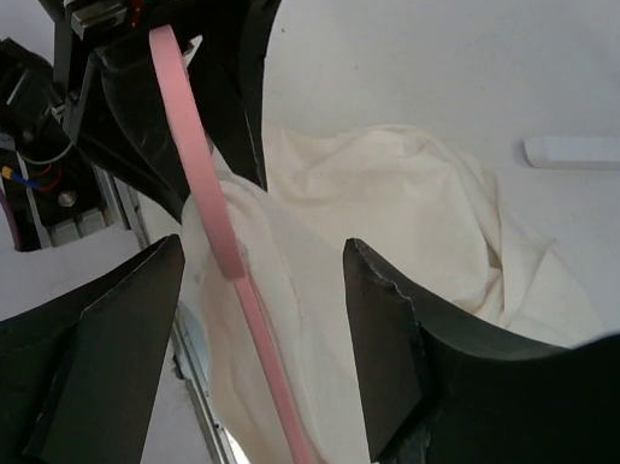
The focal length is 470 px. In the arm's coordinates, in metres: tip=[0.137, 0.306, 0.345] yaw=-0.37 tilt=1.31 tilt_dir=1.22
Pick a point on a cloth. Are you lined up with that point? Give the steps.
Cloth: pixel (390, 186)
Spot straight below the gripper: (291, 353)
Error right in the image ≈ 0.105 m
Error up in the image ≈ 0.171 m
Image right, in the arm's axes = (cos(yaw), sin(yaw)) = (cos(-0.37), sin(-0.37)) = (0.932, -0.362)
Image up, in the arm's axes = (-sin(yaw), cos(yaw)) = (0.362, 0.932)
Move = error right × image right + error up × image up = 0.105 × (0.932, -0.362) + 0.171 × (0.362, 0.932) = (0.160, 0.121) m
New position = tip + move = (0.137, 0.306) + (0.160, 0.121) = (0.297, 0.427) m
Length of the move = √(0.160² + 0.121²) = 0.201 m
Lined up (within 0.02 m)? 0.201 ≥ 0.02, so no
